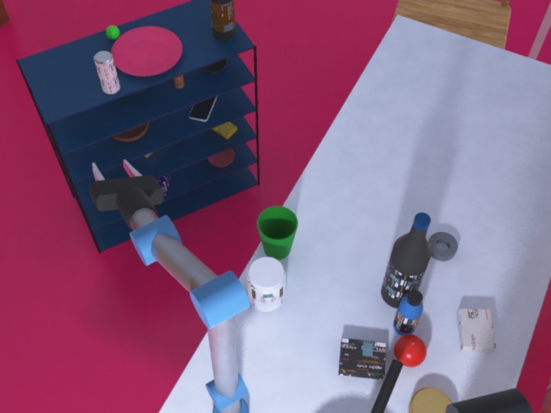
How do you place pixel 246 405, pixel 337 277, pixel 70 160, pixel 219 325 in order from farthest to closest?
pixel 70 160 > pixel 337 277 > pixel 246 405 > pixel 219 325

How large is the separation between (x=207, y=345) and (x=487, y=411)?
696 millimetres

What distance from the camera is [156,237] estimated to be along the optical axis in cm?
99.5

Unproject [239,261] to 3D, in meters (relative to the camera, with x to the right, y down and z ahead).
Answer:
(-0.137, 0.208, 2.651)

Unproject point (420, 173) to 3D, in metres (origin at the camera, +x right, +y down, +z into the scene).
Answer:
(0.358, -0.081, 1.720)

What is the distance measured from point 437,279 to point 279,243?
365 millimetres

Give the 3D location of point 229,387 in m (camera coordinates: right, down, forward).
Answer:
(-0.078, 0.305, 1.172)

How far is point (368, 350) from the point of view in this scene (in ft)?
4.693

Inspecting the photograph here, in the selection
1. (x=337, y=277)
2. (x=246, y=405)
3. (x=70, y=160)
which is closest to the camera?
(x=246, y=405)

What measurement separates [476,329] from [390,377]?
0.262 metres

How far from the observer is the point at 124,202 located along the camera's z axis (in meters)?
1.099

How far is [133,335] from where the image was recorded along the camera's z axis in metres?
2.481

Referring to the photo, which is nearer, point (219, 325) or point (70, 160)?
point (219, 325)

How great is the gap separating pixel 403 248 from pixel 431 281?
0.240m

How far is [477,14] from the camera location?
2.749 metres

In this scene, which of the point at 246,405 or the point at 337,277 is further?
the point at 337,277

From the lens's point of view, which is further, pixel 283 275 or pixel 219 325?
pixel 283 275

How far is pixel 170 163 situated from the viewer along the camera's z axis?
2.524 m

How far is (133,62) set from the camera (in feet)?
7.137

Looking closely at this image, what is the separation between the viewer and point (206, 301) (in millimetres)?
870

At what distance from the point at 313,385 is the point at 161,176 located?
127.2 cm

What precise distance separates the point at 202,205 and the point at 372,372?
150.1cm

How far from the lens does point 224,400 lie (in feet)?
4.001
